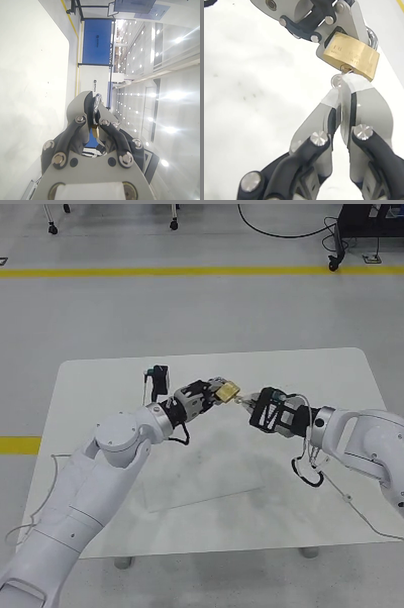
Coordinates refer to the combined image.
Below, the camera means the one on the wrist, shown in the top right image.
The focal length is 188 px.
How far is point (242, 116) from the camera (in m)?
0.31
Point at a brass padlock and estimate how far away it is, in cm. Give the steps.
Position in the image: (351, 56)
Edges: (327, 45), (376, 67)
Size in pixels = √((376 - 327)² + (67 - 45)²) = 54 px
Actual size ≈ 5.2 cm
Depth = focal length · actual size / size in pixels = 188 · 5.2 / 54 = 18.1 cm
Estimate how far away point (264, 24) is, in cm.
40.2
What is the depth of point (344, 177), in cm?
34.2
